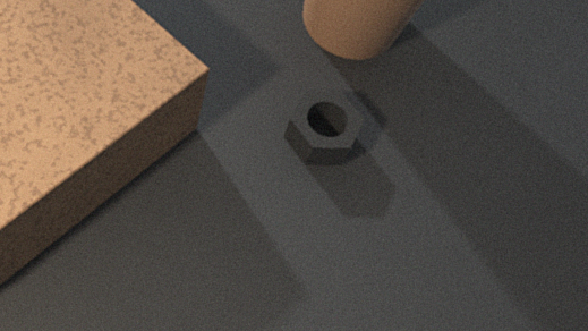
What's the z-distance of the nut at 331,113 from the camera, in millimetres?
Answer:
580 millimetres
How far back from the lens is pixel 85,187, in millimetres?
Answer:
495 millimetres
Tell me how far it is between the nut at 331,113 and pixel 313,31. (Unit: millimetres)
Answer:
64 millimetres
